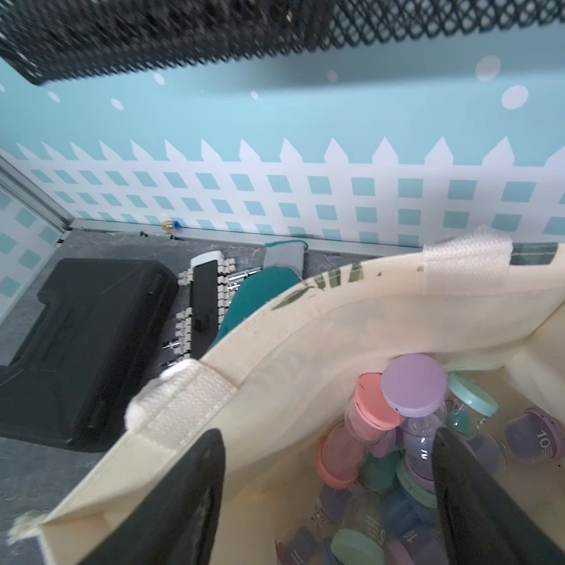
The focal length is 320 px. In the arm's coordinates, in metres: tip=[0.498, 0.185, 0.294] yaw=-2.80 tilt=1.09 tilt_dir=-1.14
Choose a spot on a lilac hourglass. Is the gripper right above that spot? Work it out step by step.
Lilac hourglass: at (414, 387)
Where the gripper would land: (378, 497)
Gap right in the picture ~ 0.036 m
Gap up in the picture ~ 0.053 m
Picture right, in the arm's axes = (cos(yaw), sin(yaw)) = (cos(-2.80), sin(-2.80)) = (-0.942, -0.335)
Picture up, in the arm's axes = (-sin(yaw), cos(yaw)) = (0.335, -0.942)
Move = gap right * picture right + gap up * picture up = 0.036 * (-0.942, -0.335) + 0.053 * (0.335, -0.942) = (-0.016, -0.062) m
Goal = tip + move = (0.498, 0.185) + (-0.016, -0.062) = (0.482, 0.123) m
Distance to move = sqrt((-0.016)**2 + (-0.062)**2) = 0.064 m
Lined up (within 0.02 m)? 0.064 >= 0.02, so no
